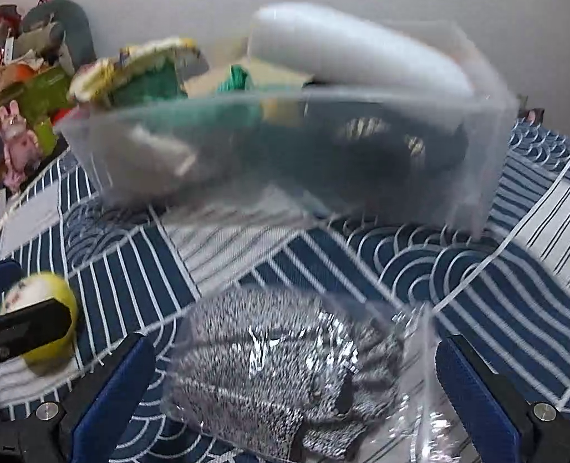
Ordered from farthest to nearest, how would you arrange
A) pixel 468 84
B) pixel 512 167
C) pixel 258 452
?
1. pixel 512 167
2. pixel 468 84
3. pixel 258 452

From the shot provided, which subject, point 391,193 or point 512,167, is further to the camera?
point 512,167

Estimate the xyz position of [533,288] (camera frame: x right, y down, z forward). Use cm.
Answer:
(11.8, 2.6, 13.0)

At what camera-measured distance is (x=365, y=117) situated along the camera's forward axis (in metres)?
0.129

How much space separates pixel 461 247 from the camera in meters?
0.154

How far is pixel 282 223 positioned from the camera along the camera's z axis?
18.4cm

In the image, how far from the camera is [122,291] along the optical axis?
0.175 meters

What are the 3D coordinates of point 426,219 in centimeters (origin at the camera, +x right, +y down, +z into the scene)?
(7.2, -0.6, 16.4)

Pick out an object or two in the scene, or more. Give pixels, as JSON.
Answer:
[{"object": "crinkled clear plastic bag", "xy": [286, 376]}, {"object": "clear bin", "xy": [293, 154]}]

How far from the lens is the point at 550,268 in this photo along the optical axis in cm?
13.4

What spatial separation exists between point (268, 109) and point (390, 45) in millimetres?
71

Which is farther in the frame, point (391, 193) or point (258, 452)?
point (391, 193)

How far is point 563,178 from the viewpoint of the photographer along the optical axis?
0.550 feet

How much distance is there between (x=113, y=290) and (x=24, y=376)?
78 millimetres

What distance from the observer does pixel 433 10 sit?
117.6 centimetres

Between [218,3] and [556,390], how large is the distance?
166.2 centimetres

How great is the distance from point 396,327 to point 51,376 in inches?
6.87

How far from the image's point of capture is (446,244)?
0.511 ft
